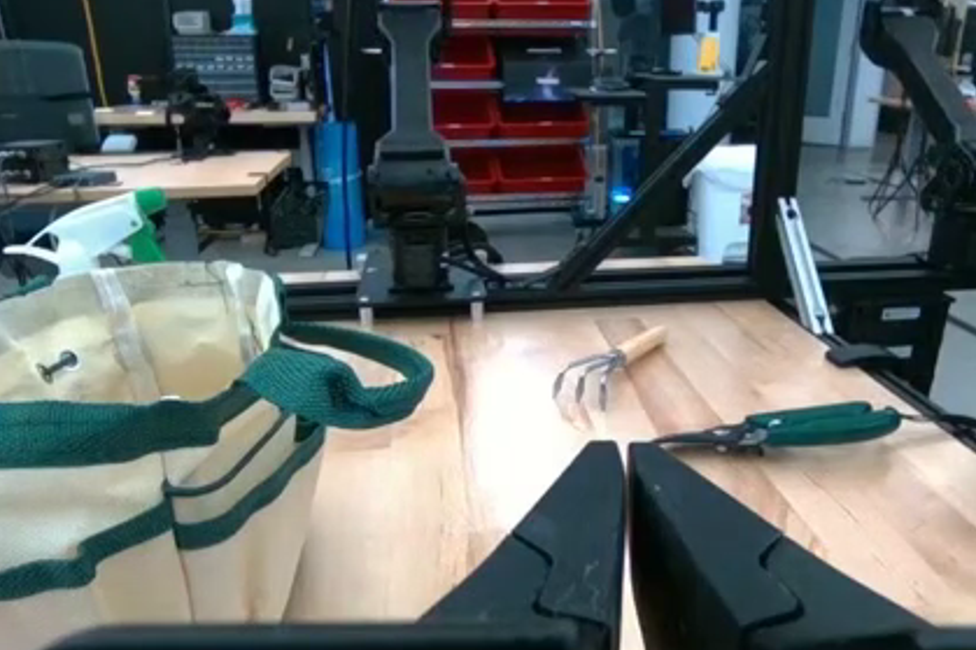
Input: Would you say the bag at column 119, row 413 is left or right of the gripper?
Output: left
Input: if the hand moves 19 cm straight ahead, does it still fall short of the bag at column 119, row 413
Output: no
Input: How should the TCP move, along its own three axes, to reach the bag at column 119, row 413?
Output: 13.9 cm to the left, then 3.6 cm down, then 10.3 cm forward
